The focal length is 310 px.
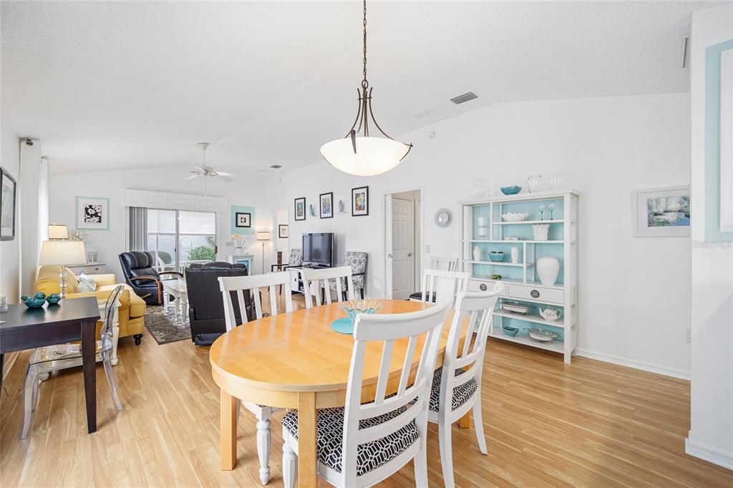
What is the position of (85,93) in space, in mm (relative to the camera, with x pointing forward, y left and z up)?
(2561, 2285, 1226)

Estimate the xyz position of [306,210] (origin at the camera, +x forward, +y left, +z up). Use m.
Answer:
(7.00, 1.34, 0.74)

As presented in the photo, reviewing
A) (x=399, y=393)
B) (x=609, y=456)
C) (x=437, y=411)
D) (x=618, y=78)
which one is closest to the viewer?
(x=399, y=393)

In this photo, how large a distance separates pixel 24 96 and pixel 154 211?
16.1 ft

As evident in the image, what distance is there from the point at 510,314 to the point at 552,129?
2.08 m

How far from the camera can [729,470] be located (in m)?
1.70

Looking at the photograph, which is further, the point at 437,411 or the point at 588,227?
the point at 588,227

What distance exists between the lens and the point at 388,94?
3.48 m

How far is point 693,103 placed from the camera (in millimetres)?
1839

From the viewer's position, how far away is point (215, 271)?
3148 mm

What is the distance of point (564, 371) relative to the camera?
291 centimetres

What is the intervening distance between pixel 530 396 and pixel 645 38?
8.69 feet

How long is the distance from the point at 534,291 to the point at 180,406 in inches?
133

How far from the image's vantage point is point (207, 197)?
762cm

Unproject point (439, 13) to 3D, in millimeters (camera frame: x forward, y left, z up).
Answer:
(2154, -497, 1575)

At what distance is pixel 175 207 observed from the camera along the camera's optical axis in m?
7.18

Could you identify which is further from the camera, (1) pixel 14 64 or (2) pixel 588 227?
(2) pixel 588 227

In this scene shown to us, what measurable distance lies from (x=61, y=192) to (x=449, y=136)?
7.06 meters

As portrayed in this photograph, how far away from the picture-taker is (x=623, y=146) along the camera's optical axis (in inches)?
119

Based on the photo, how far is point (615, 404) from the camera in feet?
7.65

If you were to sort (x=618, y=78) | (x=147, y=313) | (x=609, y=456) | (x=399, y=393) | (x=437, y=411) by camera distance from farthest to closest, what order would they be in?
(x=147, y=313) > (x=618, y=78) > (x=609, y=456) > (x=437, y=411) > (x=399, y=393)

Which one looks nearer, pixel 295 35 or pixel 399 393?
pixel 399 393

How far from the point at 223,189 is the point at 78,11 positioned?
21.5 feet
